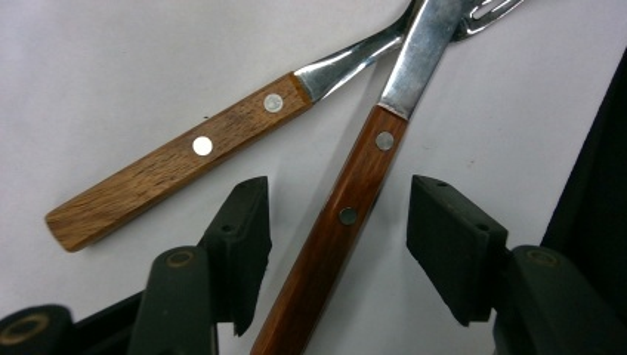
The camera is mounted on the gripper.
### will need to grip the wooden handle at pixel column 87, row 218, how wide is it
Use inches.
I'd put it at 0.6 in.

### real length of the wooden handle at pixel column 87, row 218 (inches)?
around 3.8 in

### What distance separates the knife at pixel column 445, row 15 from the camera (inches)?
Maybe 4.1 in.

